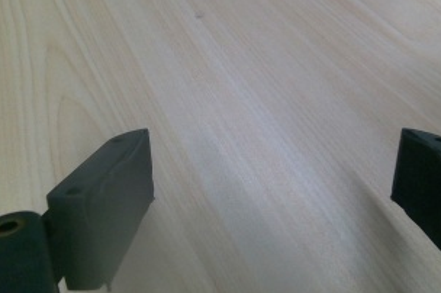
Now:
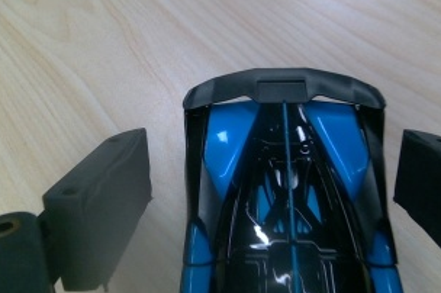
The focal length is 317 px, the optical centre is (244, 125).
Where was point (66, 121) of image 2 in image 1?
[351, 24]
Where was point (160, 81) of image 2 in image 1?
[430, 4]
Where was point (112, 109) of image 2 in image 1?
[391, 20]
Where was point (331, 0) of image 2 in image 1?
out of view
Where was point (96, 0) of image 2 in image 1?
out of view
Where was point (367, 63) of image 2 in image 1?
out of view
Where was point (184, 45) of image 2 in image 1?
out of view
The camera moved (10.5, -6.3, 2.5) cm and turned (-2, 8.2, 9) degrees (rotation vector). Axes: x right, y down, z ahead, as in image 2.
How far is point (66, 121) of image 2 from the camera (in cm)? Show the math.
Match in image 1: (351, 24)
Lens distortion: small
Corrected for the turn = (351, 24) rotated by (2, -8.2, -9) degrees = (286, 4)
Parallax in x = 286 - 66 = 220 px
Pixels from centre = 286 - 244 = 42 px
Depth = (focal length * move right - pixels from centre * move ahead) / parallax = (317 * 10.5 - 42 * 2.5) / 220 = (3328.5 - 105) / 220 = 3223.5 / 220 = 14.7 cm
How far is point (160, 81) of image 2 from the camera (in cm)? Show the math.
Match in image 1: (430, 4)
Lens distortion: small
Corrected for the turn = (430, 4) rotated by (2, -8.2, -9) degrees = (355, -23)
Parallax in x = 355 - 160 = 195 px
Pixels from centre = 355 - 244 = 111 px
Depth = (focal length * move right - pixels from centre * move ahead) / parallax = (317 * 10.5 - 111 * 2.5) / 195 = (3328.5 - 277.5) / 195 = 3051 / 195 = 15.6 cm
